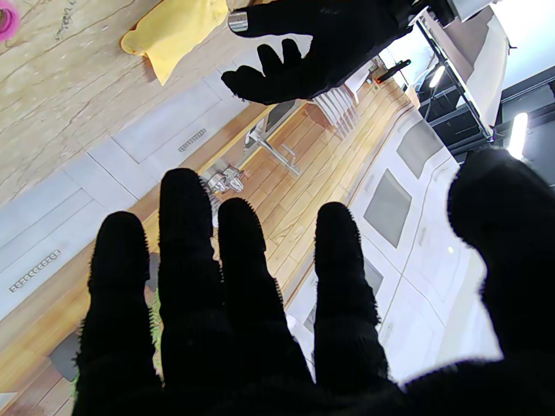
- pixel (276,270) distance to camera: 634 millimeters
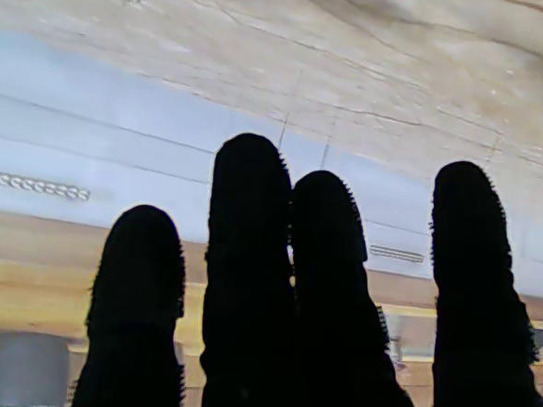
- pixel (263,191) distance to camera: 112 millimeters
